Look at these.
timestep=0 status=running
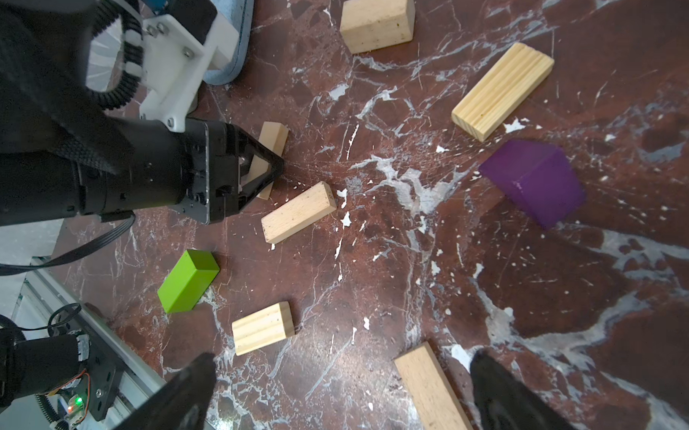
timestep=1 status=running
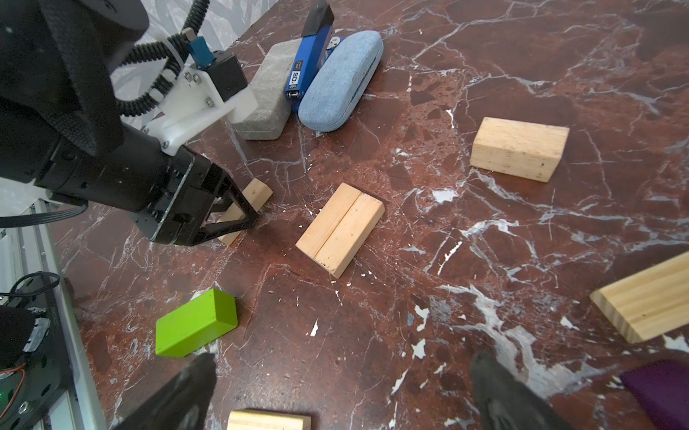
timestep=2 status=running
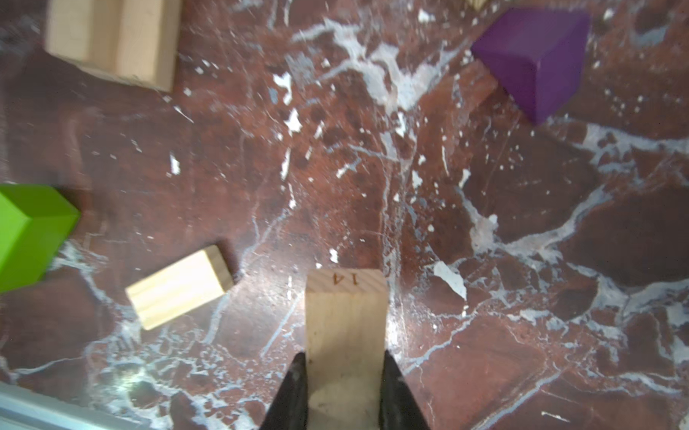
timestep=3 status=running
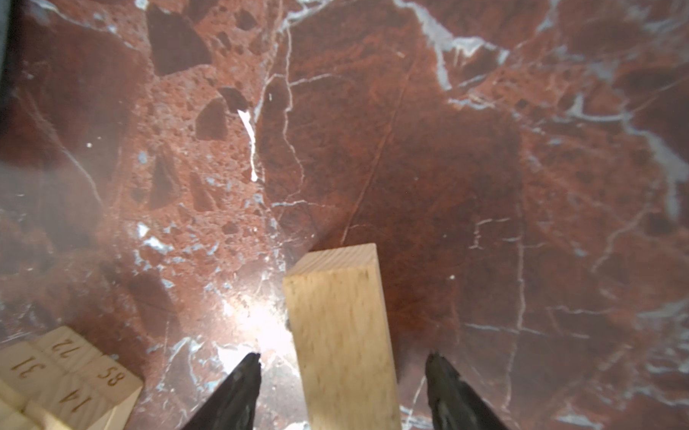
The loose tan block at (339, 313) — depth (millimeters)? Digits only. 76
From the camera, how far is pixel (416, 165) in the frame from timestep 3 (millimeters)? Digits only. 99
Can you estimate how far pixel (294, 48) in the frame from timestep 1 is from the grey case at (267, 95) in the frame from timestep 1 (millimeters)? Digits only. 93
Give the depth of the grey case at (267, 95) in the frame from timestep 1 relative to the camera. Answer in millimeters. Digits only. 342
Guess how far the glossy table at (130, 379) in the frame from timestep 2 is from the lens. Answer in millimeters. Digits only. 182
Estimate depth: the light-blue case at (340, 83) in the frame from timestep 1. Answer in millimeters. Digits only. 302
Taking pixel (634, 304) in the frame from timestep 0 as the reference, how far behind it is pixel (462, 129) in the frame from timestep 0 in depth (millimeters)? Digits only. 57
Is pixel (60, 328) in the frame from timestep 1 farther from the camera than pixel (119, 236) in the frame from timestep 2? yes
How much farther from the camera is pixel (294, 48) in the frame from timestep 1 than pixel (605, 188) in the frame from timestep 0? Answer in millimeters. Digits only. 219
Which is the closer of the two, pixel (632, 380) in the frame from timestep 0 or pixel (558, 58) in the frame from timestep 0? pixel (632, 380) in the frame from timestep 0
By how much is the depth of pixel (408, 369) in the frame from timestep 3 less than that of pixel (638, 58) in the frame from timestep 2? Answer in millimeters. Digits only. 38
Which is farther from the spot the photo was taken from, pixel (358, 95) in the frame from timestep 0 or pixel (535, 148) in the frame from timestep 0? pixel (358, 95) in the frame from timestep 0
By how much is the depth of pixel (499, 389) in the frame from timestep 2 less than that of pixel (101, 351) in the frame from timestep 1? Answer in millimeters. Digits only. 103
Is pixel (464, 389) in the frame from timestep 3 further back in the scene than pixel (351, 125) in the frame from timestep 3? no
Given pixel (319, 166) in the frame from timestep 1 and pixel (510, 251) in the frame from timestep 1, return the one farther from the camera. pixel (319, 166) in the frame from timestep 1
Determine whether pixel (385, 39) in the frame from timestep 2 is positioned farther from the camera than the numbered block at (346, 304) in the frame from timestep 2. yes
